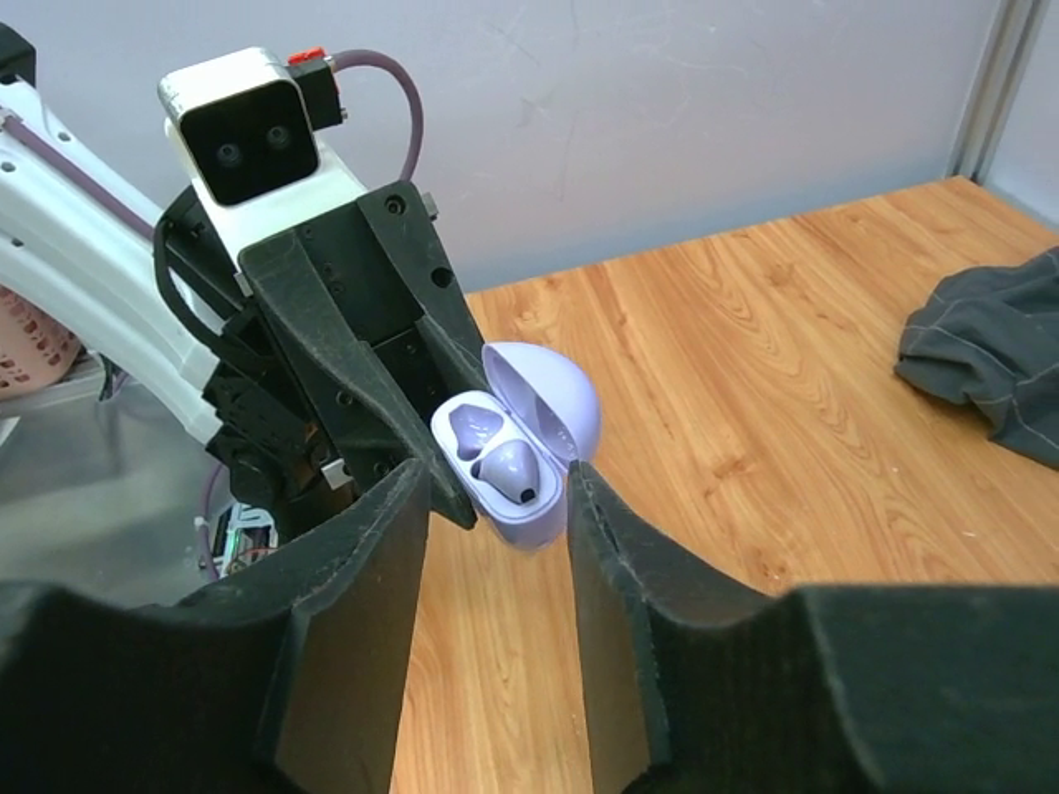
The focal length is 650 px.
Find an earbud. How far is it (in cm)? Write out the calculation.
Position in the image: (508, 470)
Opposite edges: (498, 491), (529, 443)
Size in pixels = √((529 - 498)² + (491 - 443)²) = 57 px
Real size ≈ 1.4 cm
Depth = focal length × real size / size in pixels = 650 × 1.4 / 57 = 16.0 cm
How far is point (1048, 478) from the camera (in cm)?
45.3
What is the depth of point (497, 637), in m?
0.435
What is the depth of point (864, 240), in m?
0.689
